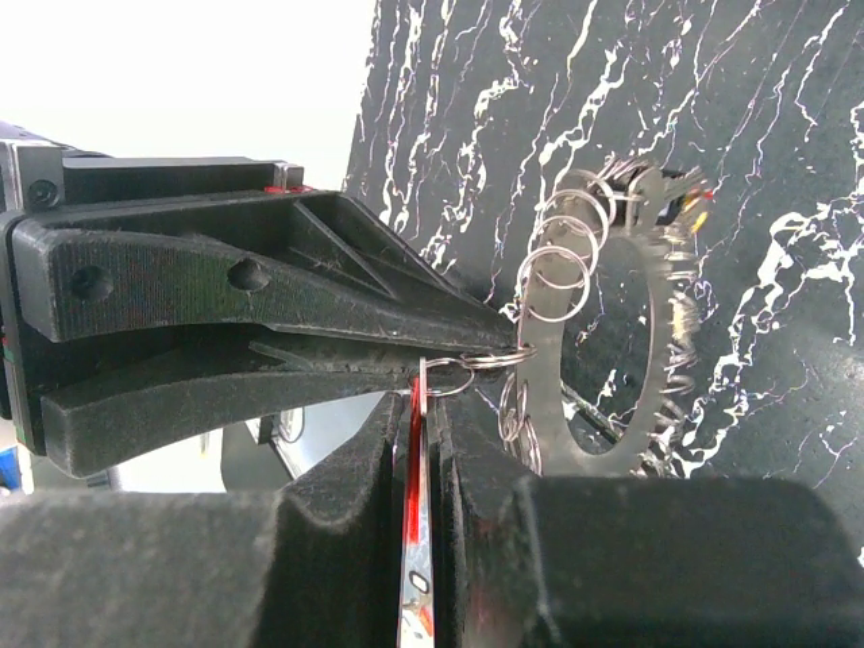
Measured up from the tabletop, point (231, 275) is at 359 millimeters.
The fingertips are 319 millimeters off the tabletop.
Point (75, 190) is 388 millimeters above the tabletop.
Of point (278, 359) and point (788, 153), point (278, 359) is higher.
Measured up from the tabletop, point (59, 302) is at 395 millimeters.
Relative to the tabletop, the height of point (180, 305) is 371 millimeters.
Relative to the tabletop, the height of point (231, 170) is 344 millimeters.
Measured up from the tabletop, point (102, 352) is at 387 millimeters.
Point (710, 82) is 0 millimeters above the tabletop.
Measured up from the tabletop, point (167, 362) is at 373 millimeters.
